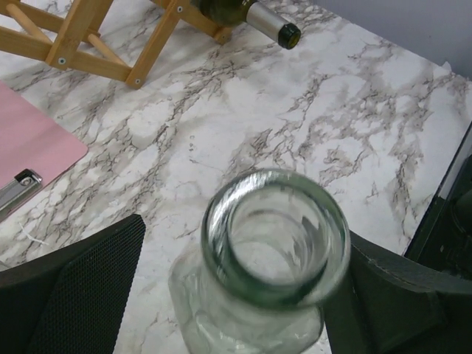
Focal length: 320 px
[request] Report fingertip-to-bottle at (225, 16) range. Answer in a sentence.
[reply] The bottle at (225, 16) sits 14.0 inches from the gripper's fingertips.
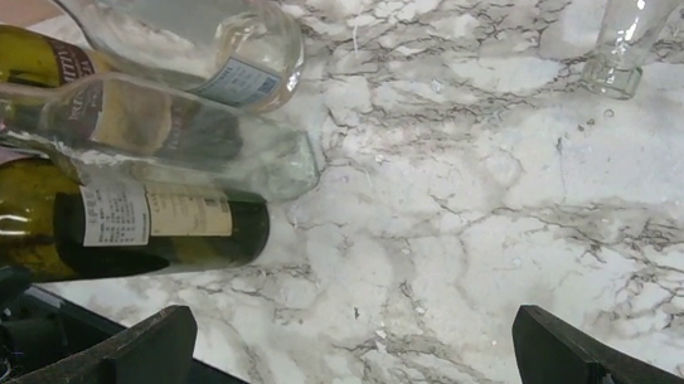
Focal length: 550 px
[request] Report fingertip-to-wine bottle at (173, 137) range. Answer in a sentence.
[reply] The wine bottle at (173, 137) sits 9.5 inches from the gripper's fingertips.
